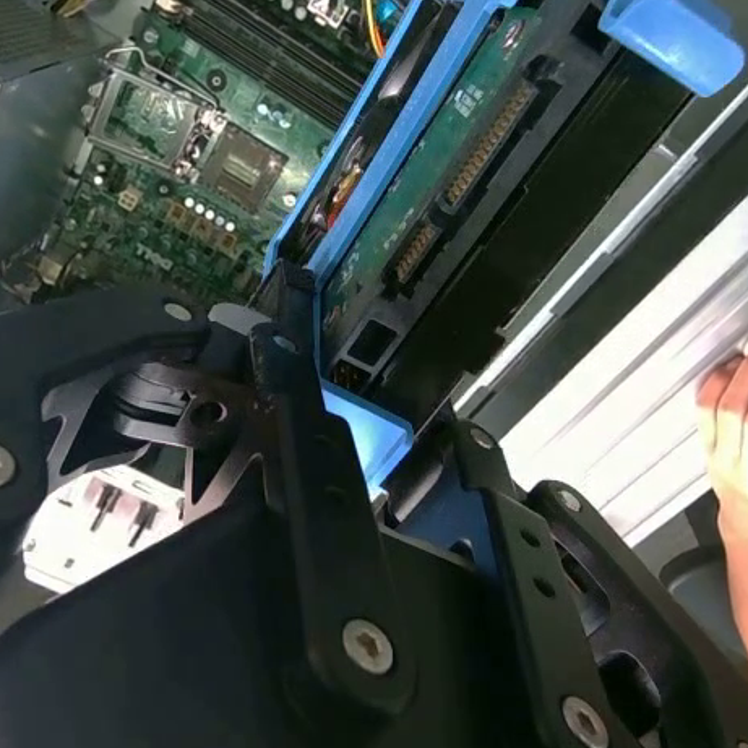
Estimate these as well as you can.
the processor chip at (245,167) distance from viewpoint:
39.5 cm.
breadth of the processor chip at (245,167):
4.0 cm.
